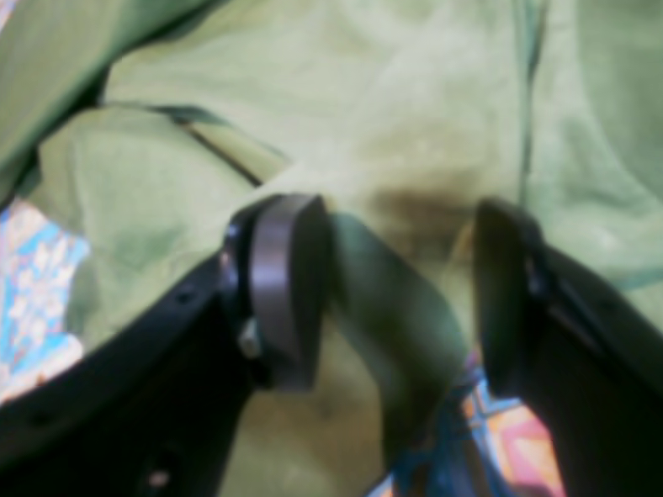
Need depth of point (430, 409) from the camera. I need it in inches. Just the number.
4.8
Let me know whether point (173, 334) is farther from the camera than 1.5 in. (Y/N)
Y
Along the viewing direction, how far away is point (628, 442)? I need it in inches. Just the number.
2.3
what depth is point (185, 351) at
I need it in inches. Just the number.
3.0
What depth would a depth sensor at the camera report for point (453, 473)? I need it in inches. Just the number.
5.0
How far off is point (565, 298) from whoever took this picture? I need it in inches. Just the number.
2.9
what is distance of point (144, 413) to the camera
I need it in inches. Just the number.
2.6
